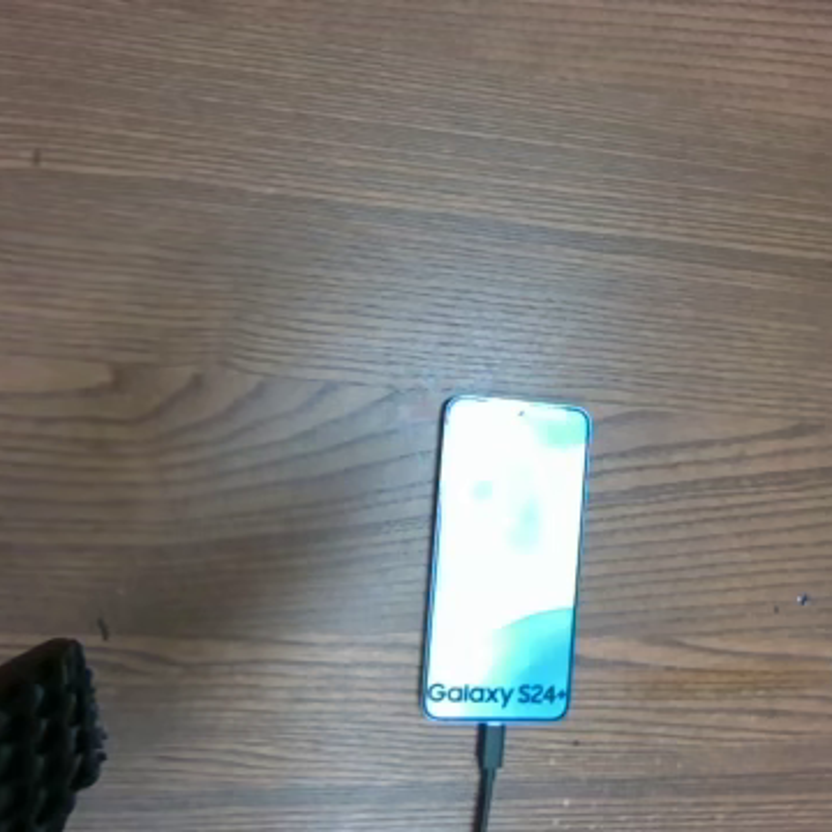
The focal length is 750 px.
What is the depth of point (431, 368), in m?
0.377
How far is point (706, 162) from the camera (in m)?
0.415
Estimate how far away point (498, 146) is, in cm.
39.0
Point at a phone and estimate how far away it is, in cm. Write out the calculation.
Pixel: (514, 442)
Opposite edges: (494, 719), (518, 401)
Span in pixels = √((518 - 494)² + (719 - 401)²) = 319 px
True span ≈ 15.7 cm
Distance from the camera = focal length × true span / span in pixels = 750 × 15.7 / 319 = 36.9 cm
